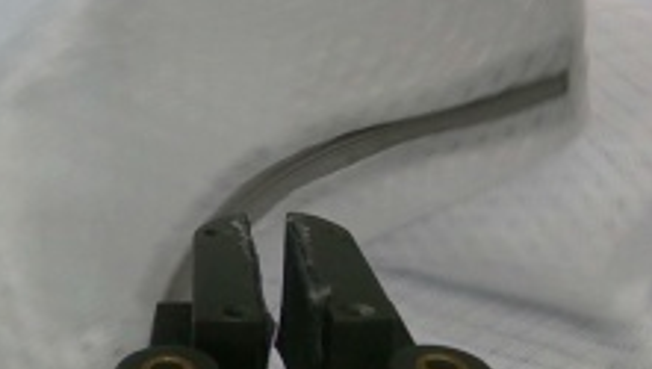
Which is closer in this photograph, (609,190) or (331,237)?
(331,237)

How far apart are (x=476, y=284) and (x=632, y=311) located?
3.9 cm

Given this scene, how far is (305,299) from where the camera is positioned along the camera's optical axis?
0.09 metres

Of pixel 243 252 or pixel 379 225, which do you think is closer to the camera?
pixel 243 252

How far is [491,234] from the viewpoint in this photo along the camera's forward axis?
185mm

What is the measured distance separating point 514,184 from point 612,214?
0.085 feet

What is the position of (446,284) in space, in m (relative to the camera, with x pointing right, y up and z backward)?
(0.033, -0.028, -0.182)

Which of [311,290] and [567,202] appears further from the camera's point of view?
[567,202]

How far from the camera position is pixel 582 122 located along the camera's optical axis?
0.667 ft

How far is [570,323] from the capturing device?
0.18 metres

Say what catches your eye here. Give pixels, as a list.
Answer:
- bag (240, 90)
- grey strip (429, 125)

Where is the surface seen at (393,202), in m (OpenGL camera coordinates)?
(0.019, -0.005, -0.191)

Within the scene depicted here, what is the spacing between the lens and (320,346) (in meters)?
0.08

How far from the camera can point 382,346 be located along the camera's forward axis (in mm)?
80

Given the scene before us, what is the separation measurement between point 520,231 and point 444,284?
25 mm

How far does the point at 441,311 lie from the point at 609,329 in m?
0.04

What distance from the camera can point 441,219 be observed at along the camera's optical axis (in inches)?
7.41

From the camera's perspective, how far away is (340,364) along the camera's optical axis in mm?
80
